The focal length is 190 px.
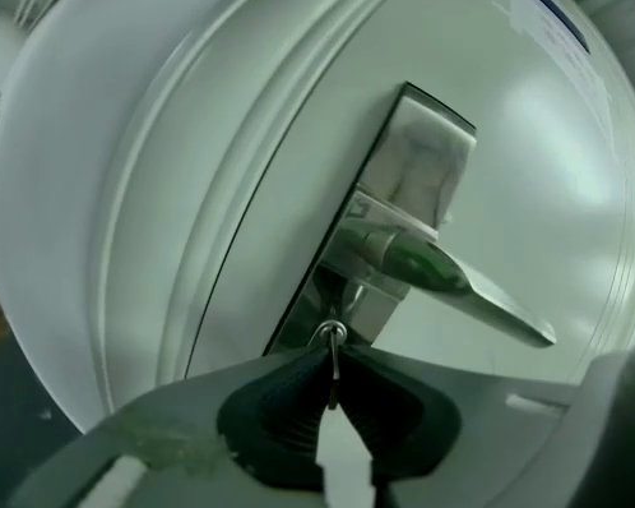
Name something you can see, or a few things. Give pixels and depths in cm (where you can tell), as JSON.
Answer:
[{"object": "thin metal key", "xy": [332, 338]}, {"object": "lever handle", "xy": [459, 280]}, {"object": "plate", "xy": [421, 166], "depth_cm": 11.3}]

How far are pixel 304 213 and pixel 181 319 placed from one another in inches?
4.85

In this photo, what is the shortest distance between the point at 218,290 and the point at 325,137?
0.421 feet

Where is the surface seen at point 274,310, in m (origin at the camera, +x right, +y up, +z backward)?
(-0.030, -0.039, -0.130)

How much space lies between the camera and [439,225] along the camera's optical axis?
0.389 feet

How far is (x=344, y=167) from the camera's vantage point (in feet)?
0.382

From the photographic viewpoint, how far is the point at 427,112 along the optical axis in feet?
0.347

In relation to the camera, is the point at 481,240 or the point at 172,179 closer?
the point at 172,179

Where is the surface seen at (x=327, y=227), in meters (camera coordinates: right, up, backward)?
(0.006, 0.017, -0.122)

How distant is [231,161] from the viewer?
0.372 ft

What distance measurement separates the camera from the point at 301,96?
0.358 ft

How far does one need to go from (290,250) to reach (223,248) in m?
0.046

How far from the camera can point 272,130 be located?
0.113 meters

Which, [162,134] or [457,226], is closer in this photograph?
[162,134]

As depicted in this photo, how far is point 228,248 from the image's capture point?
12.6 cm

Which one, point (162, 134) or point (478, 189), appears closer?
point (162, 134)

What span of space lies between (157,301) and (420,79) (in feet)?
0.888

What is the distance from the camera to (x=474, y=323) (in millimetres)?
139
